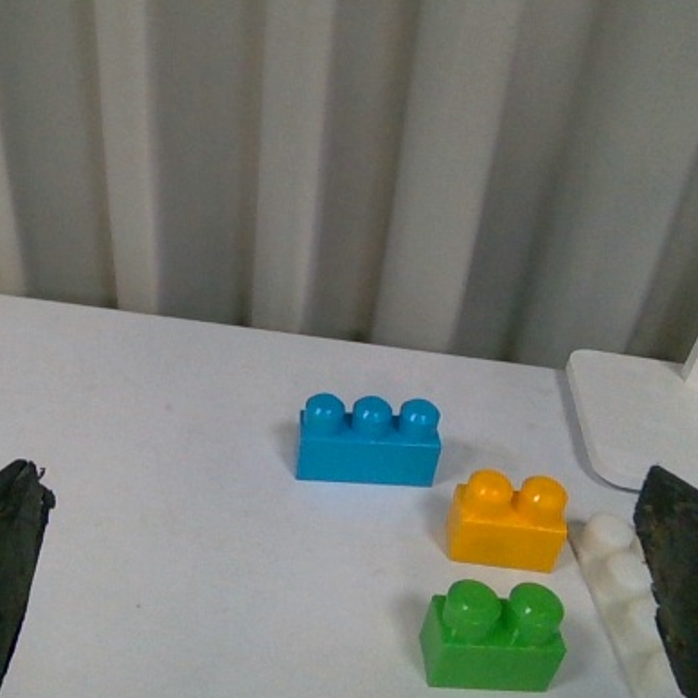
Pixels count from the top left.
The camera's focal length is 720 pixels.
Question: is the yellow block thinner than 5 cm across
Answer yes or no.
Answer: no

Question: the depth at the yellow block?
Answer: Somewhere near 43 cm.

